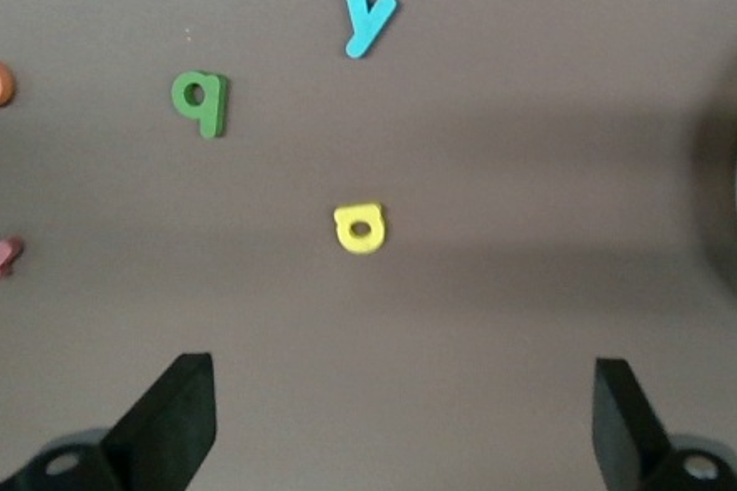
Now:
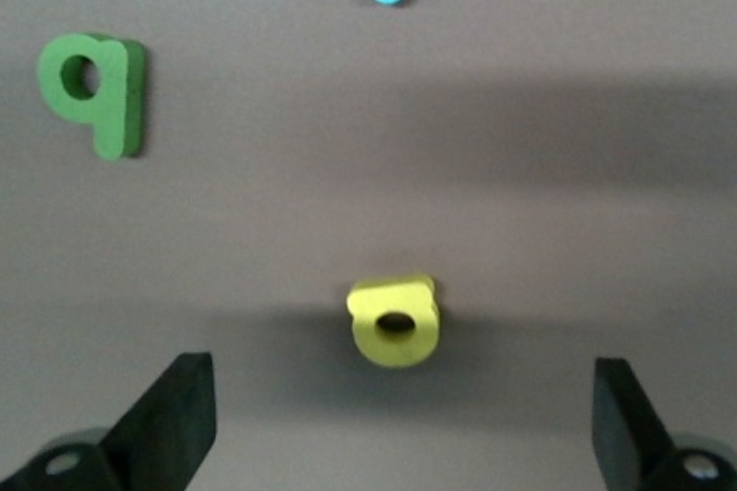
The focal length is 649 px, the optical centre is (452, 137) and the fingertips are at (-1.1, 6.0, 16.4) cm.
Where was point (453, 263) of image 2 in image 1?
[393, 196]
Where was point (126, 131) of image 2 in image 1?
[216, 123]
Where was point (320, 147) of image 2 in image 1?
[319, 133]
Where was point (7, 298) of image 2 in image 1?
[146, 215]
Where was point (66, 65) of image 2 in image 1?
[186, 88]
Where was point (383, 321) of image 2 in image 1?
[354, 226]
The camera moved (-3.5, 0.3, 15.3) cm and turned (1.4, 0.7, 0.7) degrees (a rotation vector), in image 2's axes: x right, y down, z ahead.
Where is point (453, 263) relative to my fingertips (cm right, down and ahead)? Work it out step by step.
In image 1: (393, 196)
Lens distortion: small
Without the rotation = (393, 196) rotated by (-1.4, -0.7, -0.7) degrees = (386, 213)
Shift in x = 386 - 453 = -67 px
Pixels from centre = 386 - 452 = -66 px
Depth = (focal length * move right - pixels from centre * move ahead) / shift = (649 * (-3.5) - (-66) * 15.3) / (-67) = (-2271.5 - (-1009.8)) / (-67) = -1261.7 / (-67) = 18.8 cm
Right of the camera = (x - centre x) * depth / focal length = (453 - 452) * 18.8 / 649 = 0.0 cm
Down from the camera = (y - centre y) * depth / focal length = (263 - 137) * 18.8 / 649 = 3.6 cm
Offset = (right, down, depth) - fingertips = (0.0, 3.6, 18.8) - (-1.1, 6.0, 16.4) = (1.1, -2.4, 2.4) cm
Would the fingertips close on that exact spot? no
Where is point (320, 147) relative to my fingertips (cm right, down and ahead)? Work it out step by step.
In image 1: (319, 133)
Lens distortion: small
Without the rotation = (319, 133) rotated by (-1.4, -0.7, -0.7) degrees = (311, 151)
Shift in x = 311 - 320 = -9 px, too small to triangulate
Depth: about 17.8 cm
Right of the camera = (x - centre x) * depth / focal length = (320 - 452) * 17.8 / 649 = -3.6 cm
Down from the camera = (y - centre y) * depth / focal length = (147 - 137) * 17.8 / 649 = 0.3 cm
Offset = (right, down, depth) - fingertips = (-3.6, 0.3, 17.8) - (-1.1, 6.0, 16.4) = (-2.5, -5.7, 1.4) cm
Would the fingertips close on that exact spot? no
